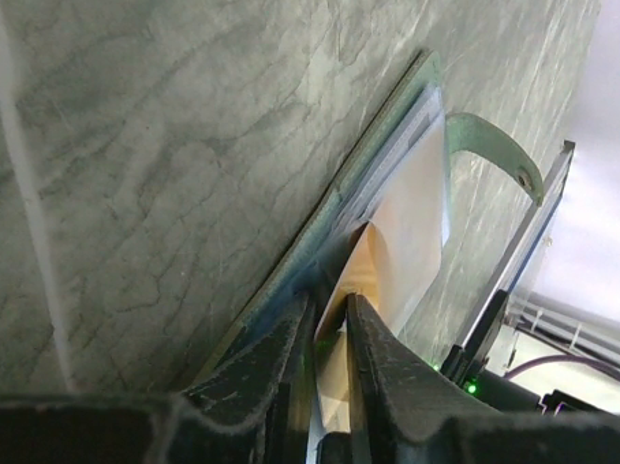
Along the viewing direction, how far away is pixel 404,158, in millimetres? 175 mm or so.
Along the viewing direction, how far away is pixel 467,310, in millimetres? 391 mm or so.
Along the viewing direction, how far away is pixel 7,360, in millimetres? 83 mm or so.
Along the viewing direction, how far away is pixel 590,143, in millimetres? 542 mm or so.
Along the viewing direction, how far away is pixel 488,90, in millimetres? 236 mm or so.
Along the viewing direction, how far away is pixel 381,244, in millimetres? 180 mm or so.
